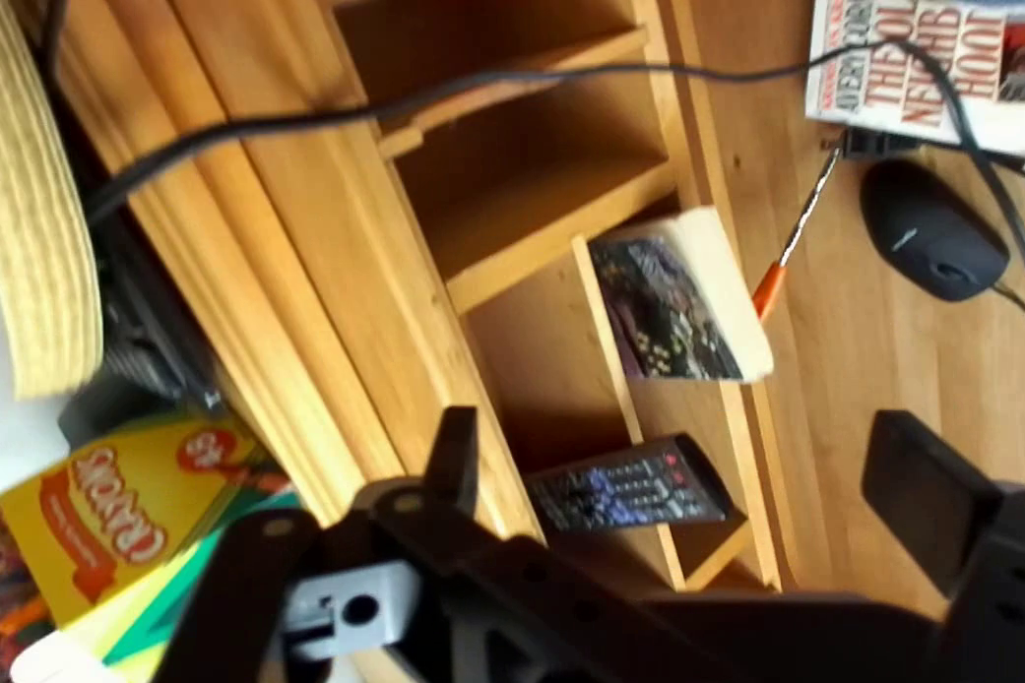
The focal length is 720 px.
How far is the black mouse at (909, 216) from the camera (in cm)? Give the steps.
Real size ≈ 10.4 cm
Edges: (866, 175), (986, 288)
Size in pixels = √((986 - 866)² + (288 - 175)²) = 165 px
Distance = focal length · real size / size in pixels = 720 · 10.4 / 165 = 45.4 cm
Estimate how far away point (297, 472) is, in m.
0.272
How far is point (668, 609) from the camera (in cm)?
9.4
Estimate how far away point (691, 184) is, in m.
0.421
